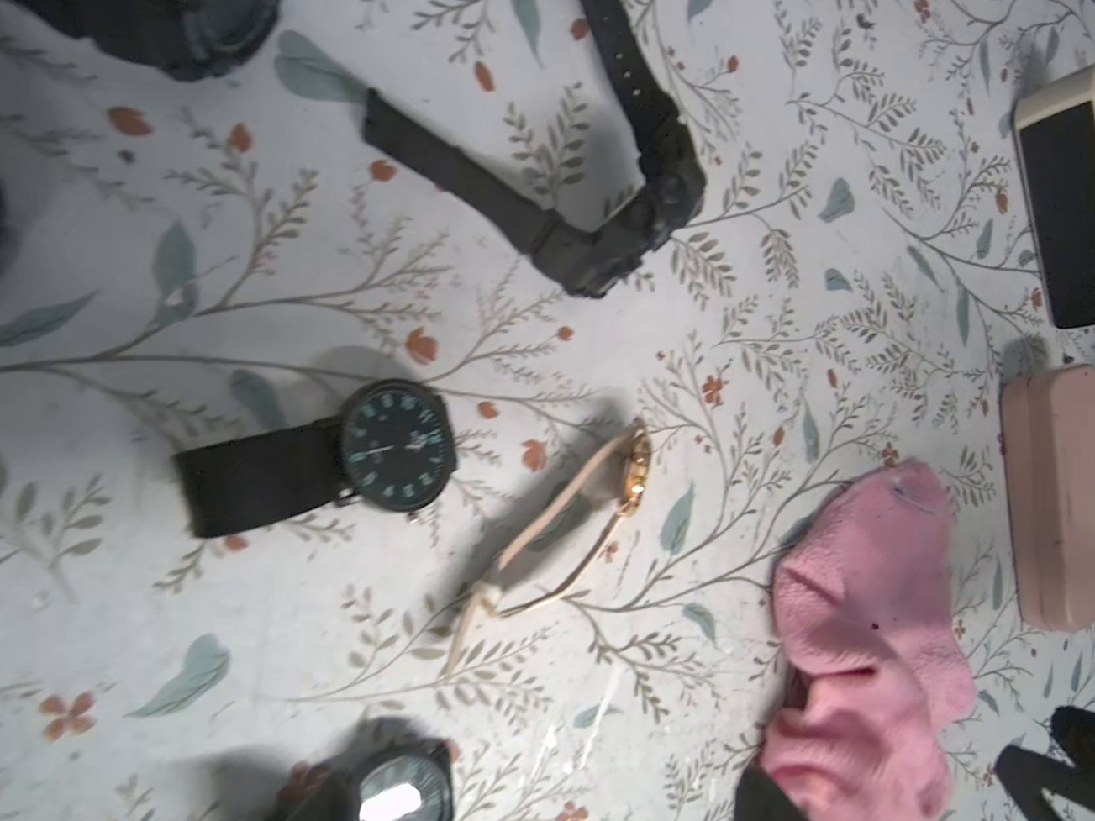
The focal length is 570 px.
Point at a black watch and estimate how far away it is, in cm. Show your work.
Location: (376, 453)
Opposite edges: (186, 501), (452, 432)
Size in the image = √((452 − 186)² + (501 − 432)²) = 275 px
Actual size ≈ 8.1 cm
Distance = focal length × actual size / size in the image = 570 × 8.1 / 275 = 16.8 cm
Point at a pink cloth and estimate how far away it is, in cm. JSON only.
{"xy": [853, 755], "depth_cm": 26.8}
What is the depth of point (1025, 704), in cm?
40.2
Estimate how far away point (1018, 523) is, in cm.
38.4
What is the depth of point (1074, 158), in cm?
36.4
